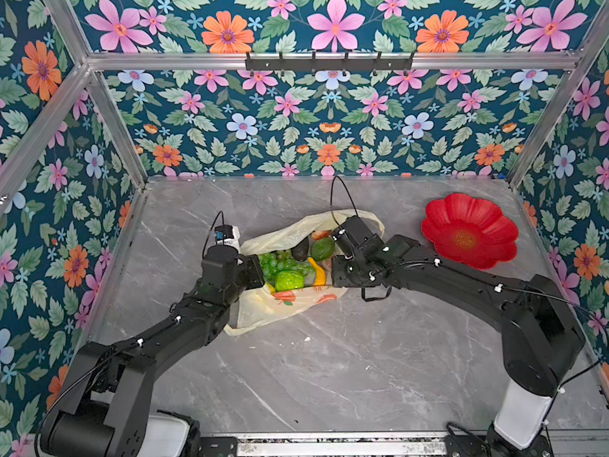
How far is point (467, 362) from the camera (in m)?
0.877
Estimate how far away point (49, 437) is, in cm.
43.0
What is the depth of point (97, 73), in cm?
97.0
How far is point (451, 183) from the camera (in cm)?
123.0
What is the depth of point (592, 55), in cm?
92.7
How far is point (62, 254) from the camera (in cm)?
90.4
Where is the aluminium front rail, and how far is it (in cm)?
(291, 454), 77.1 cm
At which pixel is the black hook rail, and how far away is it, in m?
(314, 64), 0.944 m
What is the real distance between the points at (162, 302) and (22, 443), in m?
0.367
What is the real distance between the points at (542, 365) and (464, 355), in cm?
44.9
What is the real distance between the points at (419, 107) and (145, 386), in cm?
93.8
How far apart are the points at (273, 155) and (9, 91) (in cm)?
65.0
